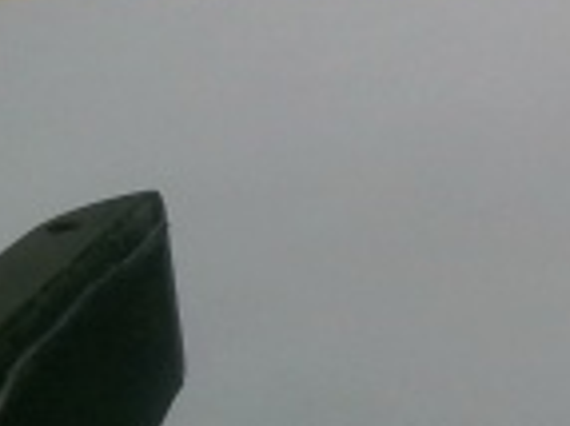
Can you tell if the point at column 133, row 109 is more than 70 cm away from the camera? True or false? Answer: false
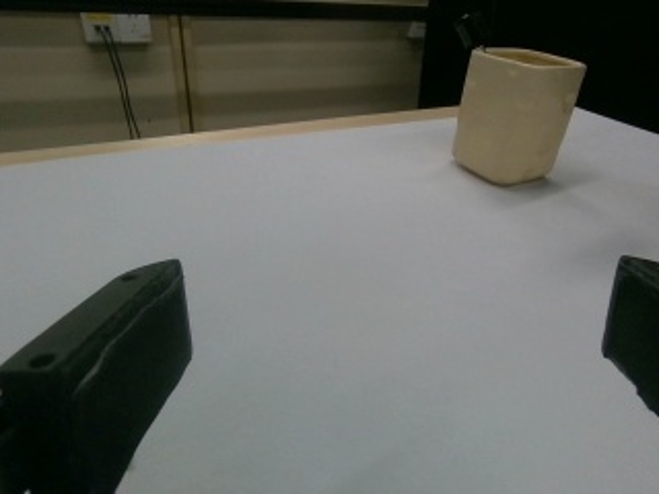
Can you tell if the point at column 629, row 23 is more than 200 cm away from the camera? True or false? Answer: false
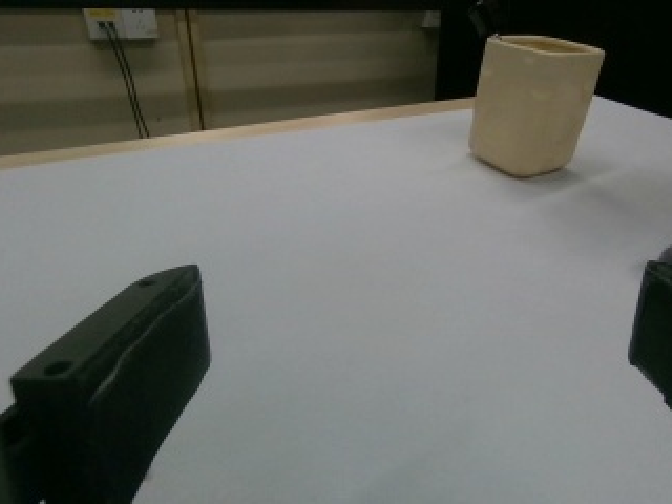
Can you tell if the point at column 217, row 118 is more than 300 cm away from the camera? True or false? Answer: false
